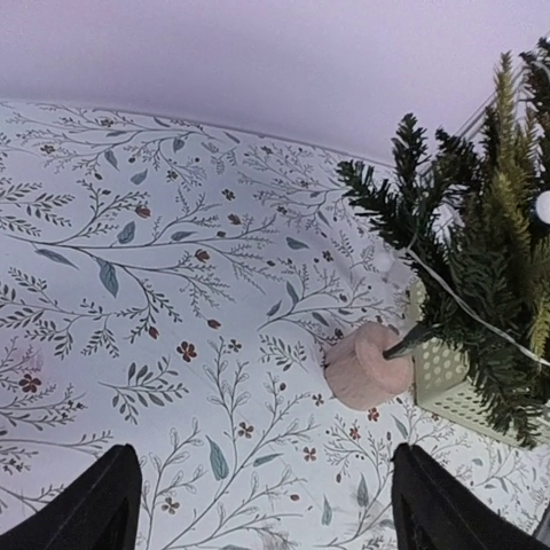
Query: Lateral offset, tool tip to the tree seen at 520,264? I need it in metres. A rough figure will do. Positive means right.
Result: 0.14
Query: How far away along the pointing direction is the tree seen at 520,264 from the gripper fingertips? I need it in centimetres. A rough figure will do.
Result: 10
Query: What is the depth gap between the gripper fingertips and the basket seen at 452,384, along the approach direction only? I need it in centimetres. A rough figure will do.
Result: 22
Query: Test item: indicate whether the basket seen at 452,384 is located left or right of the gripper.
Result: right
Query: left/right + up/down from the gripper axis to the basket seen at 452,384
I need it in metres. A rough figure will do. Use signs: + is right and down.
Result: (0.20, 0.18)
